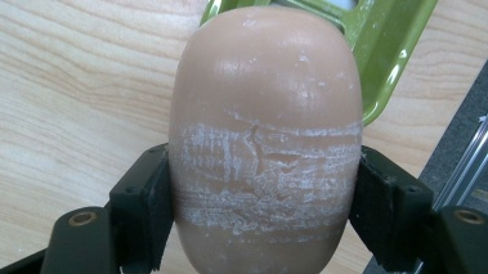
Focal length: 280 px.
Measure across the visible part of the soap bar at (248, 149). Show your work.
Physical span ~ 5.3 cm
Edges: (170, 149), (359, 149)
Apparent span = 359 - 170 = 189 px
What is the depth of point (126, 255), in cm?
7.0
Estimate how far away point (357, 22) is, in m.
0.14
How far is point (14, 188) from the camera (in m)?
0.17
